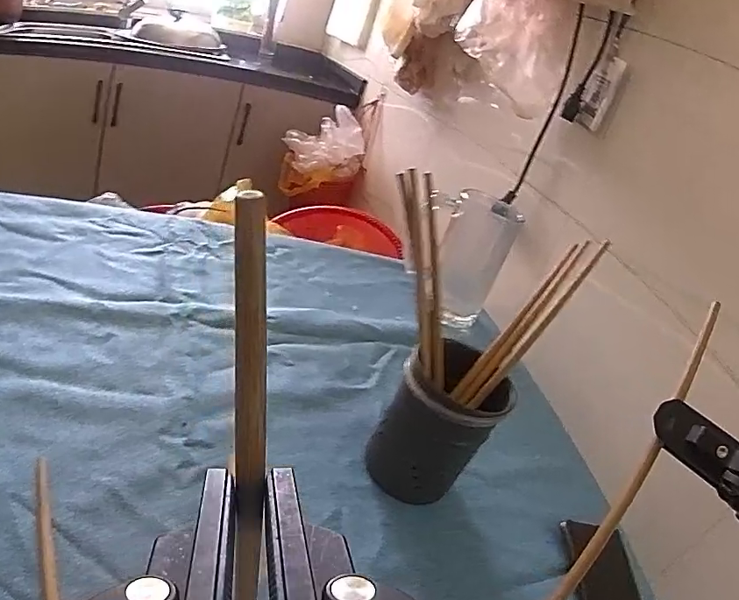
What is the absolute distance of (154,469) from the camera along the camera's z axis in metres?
0.316

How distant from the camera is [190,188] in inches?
59.82

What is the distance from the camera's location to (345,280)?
2.120ft

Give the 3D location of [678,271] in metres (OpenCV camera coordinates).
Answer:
(0.377, -0.041, 0.573)

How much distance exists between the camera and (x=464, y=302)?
65.3 cm

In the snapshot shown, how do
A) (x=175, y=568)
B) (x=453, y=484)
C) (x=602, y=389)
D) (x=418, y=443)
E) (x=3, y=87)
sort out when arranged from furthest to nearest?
(x=3, y=87) → (x=602, y=389) → (x=453, y=484) → (x=418, y=443) → (x=175, y=568)

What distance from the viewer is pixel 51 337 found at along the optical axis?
1.231 ft

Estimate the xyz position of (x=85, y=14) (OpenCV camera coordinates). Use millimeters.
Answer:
(-947, -1064, 1544)

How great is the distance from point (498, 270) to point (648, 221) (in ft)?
0.714

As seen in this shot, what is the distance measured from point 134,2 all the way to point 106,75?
456 millimetres

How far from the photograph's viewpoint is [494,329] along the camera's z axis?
693 millimetres

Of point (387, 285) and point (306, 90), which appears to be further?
point (306, 90)

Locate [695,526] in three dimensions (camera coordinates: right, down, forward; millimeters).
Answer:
(378, 232, 481)

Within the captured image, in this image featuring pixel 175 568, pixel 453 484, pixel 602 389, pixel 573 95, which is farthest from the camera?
pixel 573 95

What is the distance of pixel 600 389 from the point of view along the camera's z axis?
2.167ft

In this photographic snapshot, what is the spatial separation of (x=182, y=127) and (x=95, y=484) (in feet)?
4.377

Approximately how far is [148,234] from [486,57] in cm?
57.0

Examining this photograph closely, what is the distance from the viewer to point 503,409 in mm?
365

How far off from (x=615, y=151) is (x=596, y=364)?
11.35 inches

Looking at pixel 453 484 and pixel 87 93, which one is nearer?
pixel 453 484

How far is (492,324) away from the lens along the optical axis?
0.700m

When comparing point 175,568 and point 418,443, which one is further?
point 418,443

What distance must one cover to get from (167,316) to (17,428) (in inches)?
7.29
